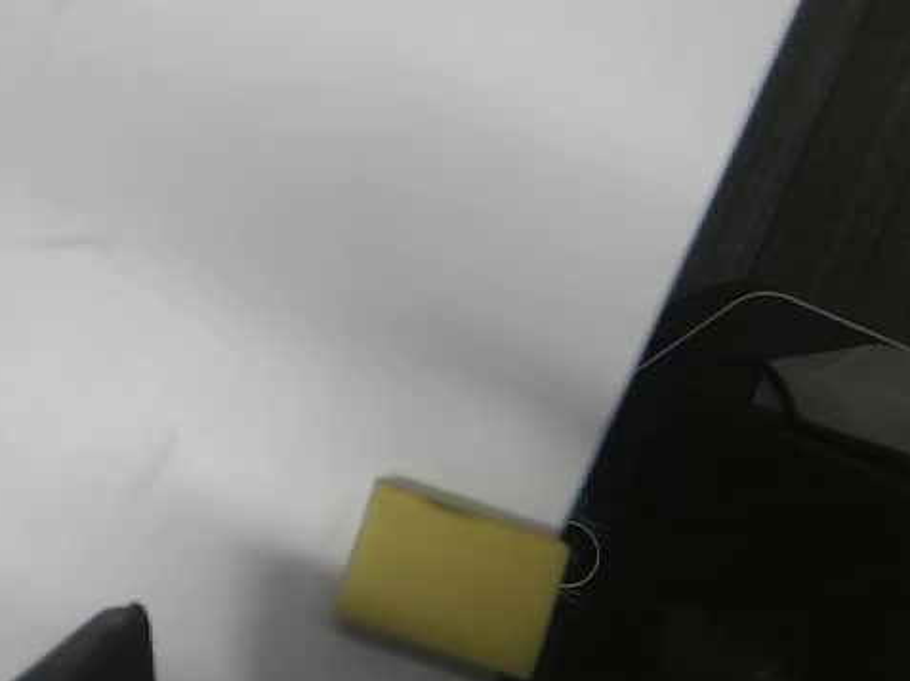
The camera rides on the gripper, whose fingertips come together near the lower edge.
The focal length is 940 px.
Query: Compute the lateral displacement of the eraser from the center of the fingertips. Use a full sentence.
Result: The side offset from the fingertips to the eraser works out to 0.009 m to the right.
